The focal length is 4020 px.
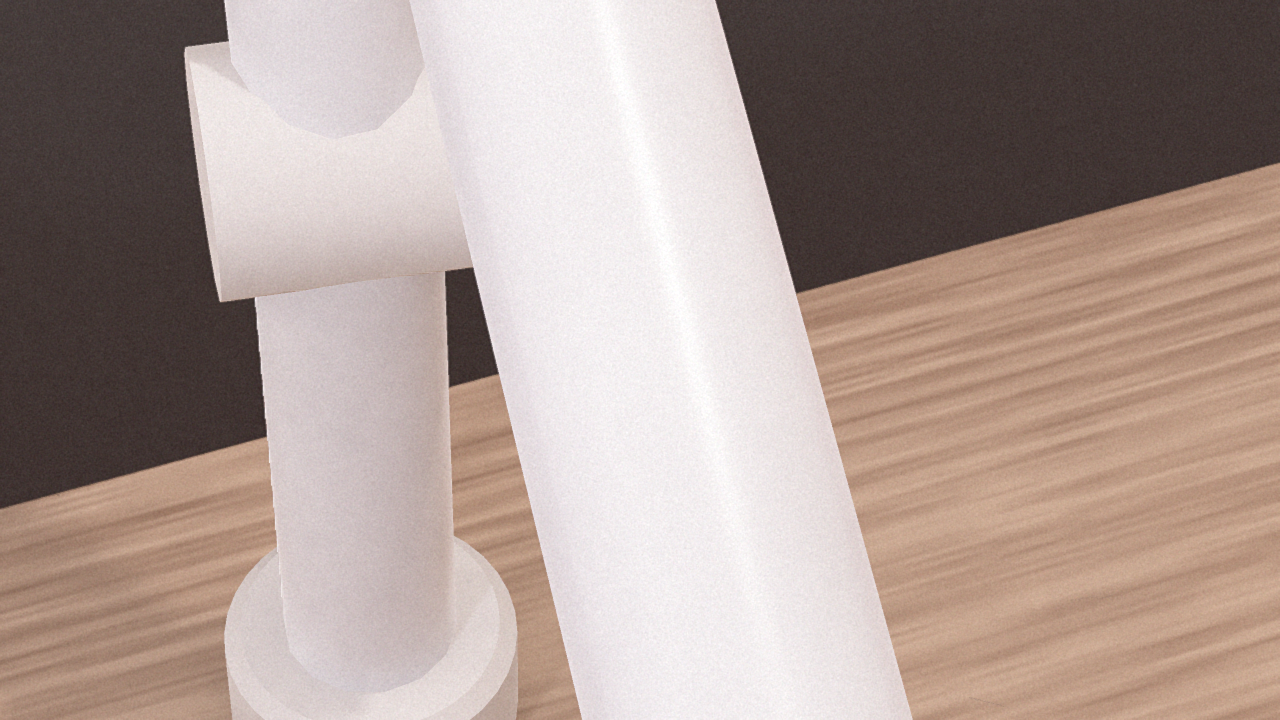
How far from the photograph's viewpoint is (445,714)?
36.17 inches

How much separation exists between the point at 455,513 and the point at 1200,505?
7.31 inches

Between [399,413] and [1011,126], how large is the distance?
77.0 cm

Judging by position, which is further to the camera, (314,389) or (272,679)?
(272,679)

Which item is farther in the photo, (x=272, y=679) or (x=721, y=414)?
(x=272, y=679)

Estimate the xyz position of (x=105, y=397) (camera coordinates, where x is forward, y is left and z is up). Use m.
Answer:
(1.514, 0.201, -0.014)

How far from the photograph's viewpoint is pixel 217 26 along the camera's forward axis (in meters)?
1.39

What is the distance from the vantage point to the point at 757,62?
4.931 ft

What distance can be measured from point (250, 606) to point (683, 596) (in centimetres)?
46.5

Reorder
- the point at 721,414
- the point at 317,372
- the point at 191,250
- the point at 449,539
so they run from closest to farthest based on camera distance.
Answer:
1. the point at 721,414
2. the point at 317,372
3. the point at 449,539
4. the point at 191,250

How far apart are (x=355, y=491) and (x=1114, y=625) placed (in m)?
0.21

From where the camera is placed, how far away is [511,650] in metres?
0.93

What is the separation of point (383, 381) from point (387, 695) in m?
0.11

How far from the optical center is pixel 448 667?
0.93 metres

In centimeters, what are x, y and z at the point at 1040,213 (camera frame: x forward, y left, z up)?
(163.5, -16.3, 6.0)

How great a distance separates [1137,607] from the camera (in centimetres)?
98.3

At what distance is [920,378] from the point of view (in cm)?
102.9

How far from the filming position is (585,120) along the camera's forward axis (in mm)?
507

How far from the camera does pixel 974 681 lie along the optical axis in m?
0.97

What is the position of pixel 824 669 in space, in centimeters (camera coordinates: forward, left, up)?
(48.0, -2.2, -3.7)

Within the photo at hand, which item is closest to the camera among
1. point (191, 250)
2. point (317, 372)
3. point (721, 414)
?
point (721, 414)

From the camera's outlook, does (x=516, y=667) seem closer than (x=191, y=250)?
Yes

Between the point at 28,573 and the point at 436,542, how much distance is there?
140 mm
